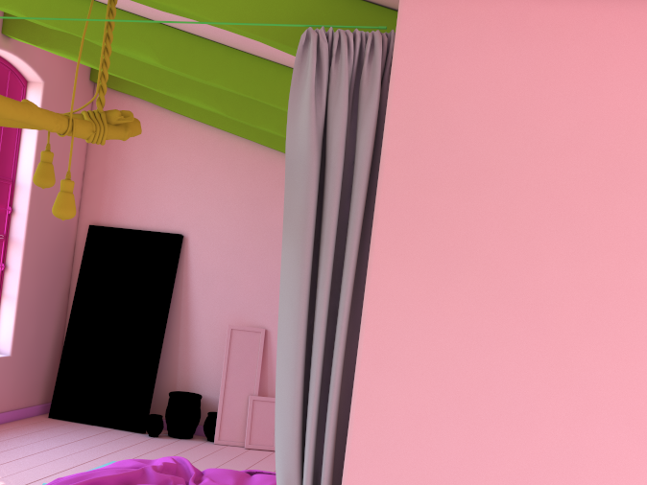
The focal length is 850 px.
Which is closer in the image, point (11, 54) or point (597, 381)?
point (597, 381)

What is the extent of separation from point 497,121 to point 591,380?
3.01 feet

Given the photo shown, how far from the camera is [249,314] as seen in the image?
30.6 feet

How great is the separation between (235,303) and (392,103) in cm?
659

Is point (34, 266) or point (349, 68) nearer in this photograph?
point (349, 68)

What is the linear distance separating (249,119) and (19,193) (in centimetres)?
293

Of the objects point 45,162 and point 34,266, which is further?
point 34,266

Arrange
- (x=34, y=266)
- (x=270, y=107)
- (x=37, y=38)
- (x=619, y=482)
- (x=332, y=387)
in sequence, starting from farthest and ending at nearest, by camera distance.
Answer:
(x=34, y=266)
(x=37, y=38)
(x=270, y=107)
(x=332, y=387)
(x=619, y=482)

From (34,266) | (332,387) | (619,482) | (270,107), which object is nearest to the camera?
(619,482)

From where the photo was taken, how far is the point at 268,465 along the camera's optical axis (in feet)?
27.2

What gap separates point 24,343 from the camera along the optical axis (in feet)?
29.5

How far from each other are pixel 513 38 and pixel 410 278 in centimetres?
88

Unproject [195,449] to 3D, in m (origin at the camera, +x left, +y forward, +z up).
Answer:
(1.31, 8.63, -2.12)

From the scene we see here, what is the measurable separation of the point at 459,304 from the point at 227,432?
6551 millimetres

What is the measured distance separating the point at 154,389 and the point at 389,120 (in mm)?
6836

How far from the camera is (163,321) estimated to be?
9.30 meters

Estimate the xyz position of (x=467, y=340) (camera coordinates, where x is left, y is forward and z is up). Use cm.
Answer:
(-49, 289, -33)

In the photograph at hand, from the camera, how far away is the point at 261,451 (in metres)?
8.89

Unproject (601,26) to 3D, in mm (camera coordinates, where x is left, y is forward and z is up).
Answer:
(-919, 2867, 715)

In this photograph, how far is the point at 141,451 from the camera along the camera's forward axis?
8.19m

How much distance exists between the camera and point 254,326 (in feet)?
30.5

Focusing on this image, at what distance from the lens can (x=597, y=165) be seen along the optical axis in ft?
9.30

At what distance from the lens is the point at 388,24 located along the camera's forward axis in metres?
3.36
